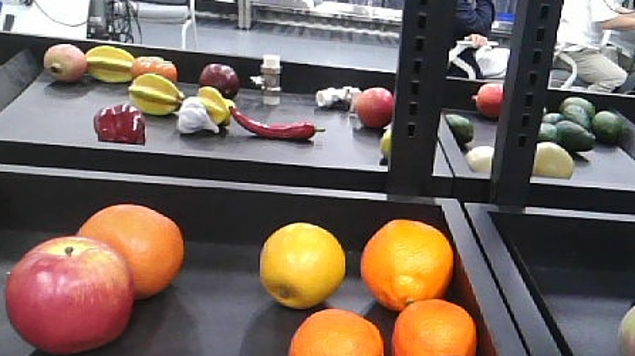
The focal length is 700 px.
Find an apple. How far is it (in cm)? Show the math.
Location: (70, 294)
Endpoints: (69, 236), (69, 353)
Size in pixels = 353 − 236 = 117 px
Physical size ≈ 9.7 cm
Distance = focal length × physical size / size in pixels = 700 × 9.7 / 117 = 58.0 cm
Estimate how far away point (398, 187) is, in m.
0.851
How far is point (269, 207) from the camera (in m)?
0.813
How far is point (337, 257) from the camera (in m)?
0.687
